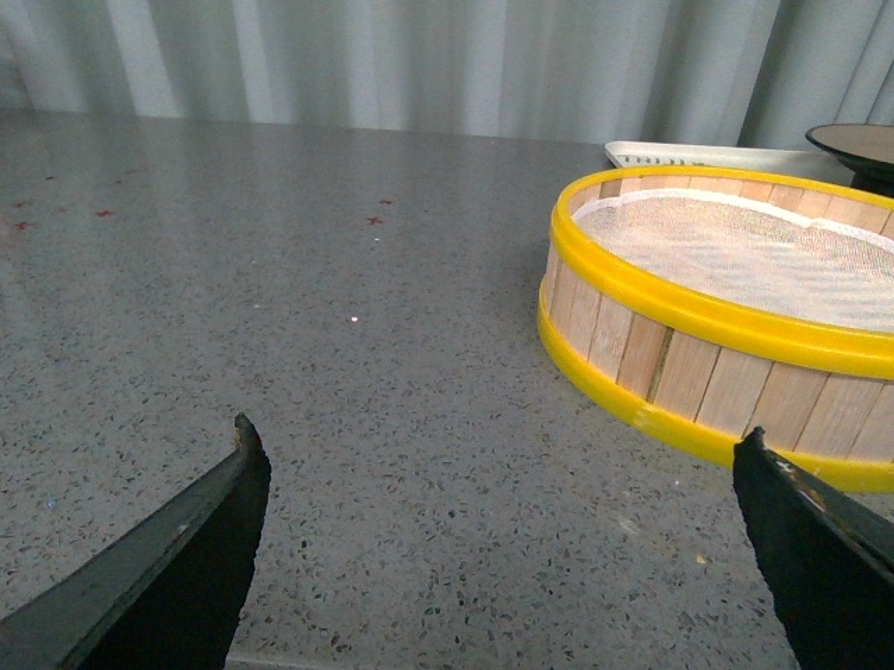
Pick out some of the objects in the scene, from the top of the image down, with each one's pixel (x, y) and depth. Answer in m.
- white tray: [708, 157]; 0.666 m
- round wooden tray: [694, 371]; 0.215 m

